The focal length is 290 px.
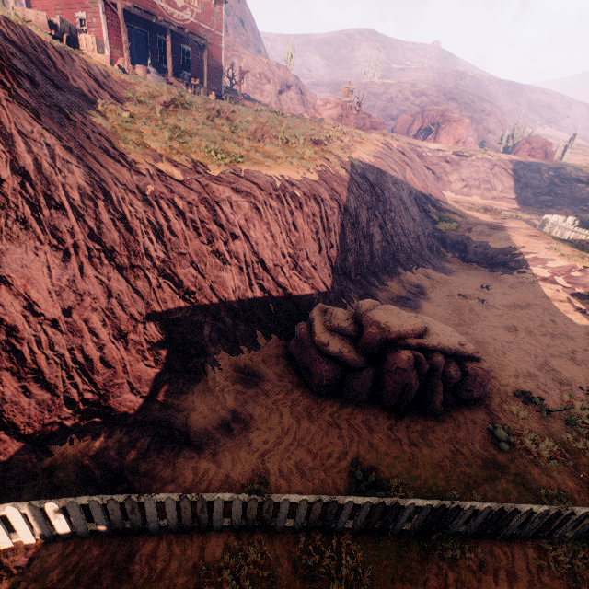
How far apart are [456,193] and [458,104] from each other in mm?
41600

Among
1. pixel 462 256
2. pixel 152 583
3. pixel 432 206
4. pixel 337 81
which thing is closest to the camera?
pixel 152 583

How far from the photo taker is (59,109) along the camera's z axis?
7.64 meters

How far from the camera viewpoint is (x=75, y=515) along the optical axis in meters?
4.24

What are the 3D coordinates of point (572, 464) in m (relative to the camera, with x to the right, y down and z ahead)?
(6.44, 3.93, 6.81)

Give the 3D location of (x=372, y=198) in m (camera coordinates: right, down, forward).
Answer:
(3.99, -4.94, 15.12)

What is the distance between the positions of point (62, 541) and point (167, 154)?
9696 millimetres

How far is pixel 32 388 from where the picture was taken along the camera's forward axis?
5.71 m

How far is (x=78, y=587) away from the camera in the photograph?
4059 millimetres

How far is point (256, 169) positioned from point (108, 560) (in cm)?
1060

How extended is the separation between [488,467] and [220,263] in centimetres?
837

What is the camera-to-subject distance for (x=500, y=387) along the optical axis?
888 centimetres

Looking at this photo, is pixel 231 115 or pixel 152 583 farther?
pixel 231 115

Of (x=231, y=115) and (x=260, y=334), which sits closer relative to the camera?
(x=260, y=334)

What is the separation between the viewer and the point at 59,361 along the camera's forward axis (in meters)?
6.05

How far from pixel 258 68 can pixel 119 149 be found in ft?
132

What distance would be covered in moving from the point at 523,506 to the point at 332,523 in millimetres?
3223

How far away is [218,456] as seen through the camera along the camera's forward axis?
595 cm

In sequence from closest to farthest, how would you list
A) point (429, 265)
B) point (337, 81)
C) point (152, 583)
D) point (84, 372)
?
point (152, 583)
point (84, 372)
point (429, 265)
point (337, 81)

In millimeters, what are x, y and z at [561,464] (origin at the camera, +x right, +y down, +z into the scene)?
(6043, 3838, 6656)

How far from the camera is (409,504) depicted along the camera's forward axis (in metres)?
4.66

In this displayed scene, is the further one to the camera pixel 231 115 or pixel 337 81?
pixel 337 81

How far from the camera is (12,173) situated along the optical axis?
5.87 m
